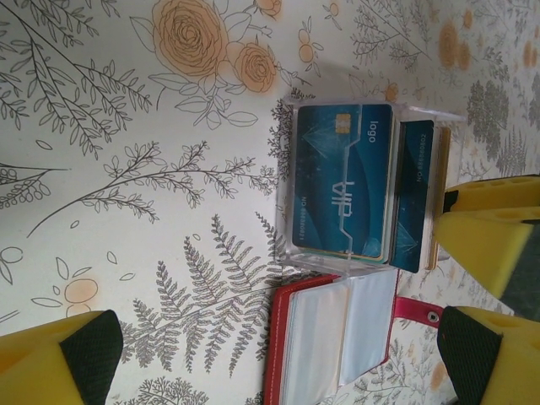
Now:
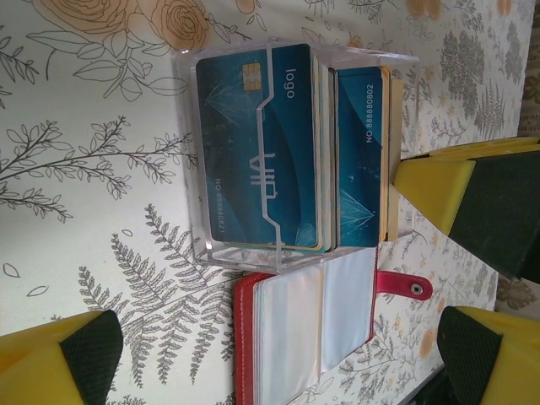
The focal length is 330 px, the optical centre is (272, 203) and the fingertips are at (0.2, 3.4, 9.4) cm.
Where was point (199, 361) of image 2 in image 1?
[237, 357]
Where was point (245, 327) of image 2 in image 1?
[279, 332]
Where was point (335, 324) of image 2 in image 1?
[355, 341]
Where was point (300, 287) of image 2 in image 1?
[329, 301]
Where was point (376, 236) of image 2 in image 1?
[417, 263]
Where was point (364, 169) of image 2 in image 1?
[413, 203]
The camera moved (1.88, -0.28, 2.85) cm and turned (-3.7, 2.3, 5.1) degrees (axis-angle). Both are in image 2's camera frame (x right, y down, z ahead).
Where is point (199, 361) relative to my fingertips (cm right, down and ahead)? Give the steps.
In image 1: (237, 357)
Lens distortion: small
Corrected for the turn = (237, 357) rotated by (3.7, -2.3, -5.1) degrees = (237, 335)
Parallax in x = 237 - 199 = 38 px
Pixels from centre = 237 - 272 = -35 px
Depth = (focal length * move right - pixels from centre * move ahead) / parallax = (330 * 1.88 - (-35) * 2.85) / 38 = (620.4 - (-99.75)) / 38 = 720.15 / 38 = 19.0 cm
Right of the camera = (x - centre x) * depth / focal length = (199 - 272) * 19.0 / 330 = -4.2 cm
Down from the camera = (y - centre y) * depth / focal length = (361 - 203) * 19.0 / 330 = 9.1 cm
From the fingertips = (right, down, depth) - fingertips = (-4.2, 9.1, 19.0) - (0.2, 3.4, 9.4) = (-4.4, 5.7, 9.6) cm
Between the fingers? no
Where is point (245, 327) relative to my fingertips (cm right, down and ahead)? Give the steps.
In image 1: (279, 332)
Lens distortion: small
Corrected for the turn = (279, 332) rotated by (3.7, -2.3, -5.1) degrees = (276, 307)
Parallax in x = 276 - 245 = 31 px
Pixels from centre = 276 - 272 = 4 px
Depth = (focal length * move right - pixels from centre * move ahead) / parallax = (330 * 1.88 - 4 * 2.85) / 31 = (620.4 - 11.4) / 31 = 609 / 31 = 19.6 cm
Right of the camera ~ -1.7 cm
Down from the camera ~ 7.5 cm
From the fingertips = (right, down, depth) - fingertips = (-1.7, 7.5, 19.6) - (0.2, 3.4, 9.4) = (-1.9, 4.1, 10.2) cm
Between the fingers? no
